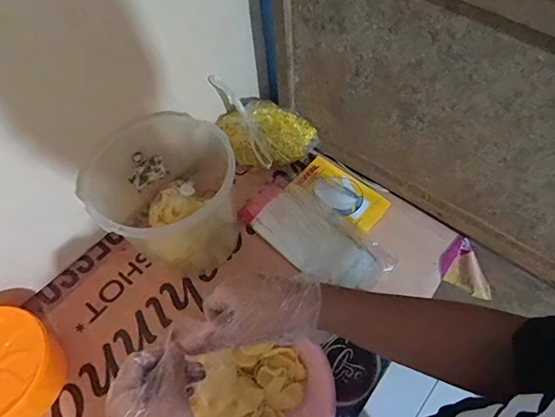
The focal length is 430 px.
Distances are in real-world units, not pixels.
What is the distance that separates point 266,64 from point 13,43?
542 mm

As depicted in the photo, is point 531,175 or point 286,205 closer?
point 531,175

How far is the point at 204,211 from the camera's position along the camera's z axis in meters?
0.779

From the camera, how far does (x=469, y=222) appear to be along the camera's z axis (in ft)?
2.761

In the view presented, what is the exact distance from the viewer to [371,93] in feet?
2.638

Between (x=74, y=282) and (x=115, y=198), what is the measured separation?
20.0 centimetres

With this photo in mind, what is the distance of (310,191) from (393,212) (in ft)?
0.623

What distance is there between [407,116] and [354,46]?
0.159 meters

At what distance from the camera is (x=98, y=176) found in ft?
2.677

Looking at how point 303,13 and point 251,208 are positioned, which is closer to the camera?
point 303,13

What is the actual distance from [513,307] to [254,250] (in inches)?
23.90

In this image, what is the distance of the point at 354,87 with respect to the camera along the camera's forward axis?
32.35 inches

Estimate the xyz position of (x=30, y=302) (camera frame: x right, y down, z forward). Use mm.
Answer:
(-490, 186, 883)

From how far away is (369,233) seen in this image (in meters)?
0.892

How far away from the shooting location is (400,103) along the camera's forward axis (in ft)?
2.530

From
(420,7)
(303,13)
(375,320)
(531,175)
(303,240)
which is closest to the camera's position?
(375,320)

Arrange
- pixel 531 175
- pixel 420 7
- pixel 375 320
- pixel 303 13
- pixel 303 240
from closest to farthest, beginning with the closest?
pixel 375 320
pixel 420 7
pixel 531 175
pixel 303 13
pixel 303 240

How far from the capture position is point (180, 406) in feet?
1.397

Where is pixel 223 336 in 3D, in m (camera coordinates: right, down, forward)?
(-0.059, 0.140, 0.471)

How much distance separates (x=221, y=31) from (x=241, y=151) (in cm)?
25.8

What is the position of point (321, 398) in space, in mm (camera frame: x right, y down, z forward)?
(74, 319, 710)

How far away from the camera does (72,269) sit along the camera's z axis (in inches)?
36.04

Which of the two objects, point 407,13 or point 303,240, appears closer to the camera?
point 407,13
